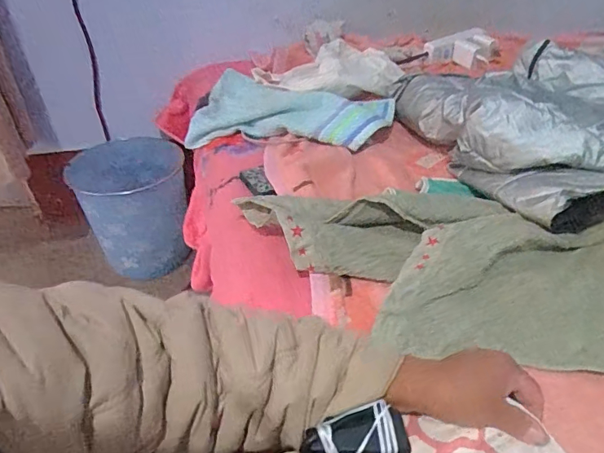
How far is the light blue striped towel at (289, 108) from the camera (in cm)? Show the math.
Edges: (195, 111), (395, 115)
Actual size ≈ 35.5 cm
Size in the image = √((395 − 195)² + (115 − 111)²) = 200 px
Focal length ≈ 470 px
Distance = focal length × actual size ÷ size in the image = 470 × 35.5 ÷ 200 = 83.4 cm
